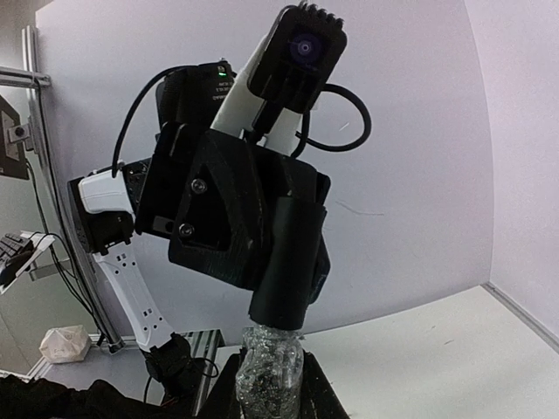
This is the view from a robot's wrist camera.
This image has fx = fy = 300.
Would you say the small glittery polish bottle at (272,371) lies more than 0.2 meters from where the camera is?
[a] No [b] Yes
[a] No
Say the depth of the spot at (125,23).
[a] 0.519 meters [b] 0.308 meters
[a] 0.519 meters
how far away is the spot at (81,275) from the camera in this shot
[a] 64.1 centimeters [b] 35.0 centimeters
[a] 64.1 centimeters
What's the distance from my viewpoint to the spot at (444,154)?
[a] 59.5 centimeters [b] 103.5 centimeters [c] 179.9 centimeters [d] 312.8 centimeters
[a] 59.5 centimeters
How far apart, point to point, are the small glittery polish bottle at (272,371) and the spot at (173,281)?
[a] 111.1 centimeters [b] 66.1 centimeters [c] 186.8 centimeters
[b] 66.1 centimeters
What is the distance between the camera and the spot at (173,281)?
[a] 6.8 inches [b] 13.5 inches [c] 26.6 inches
[c] 26.6 inches
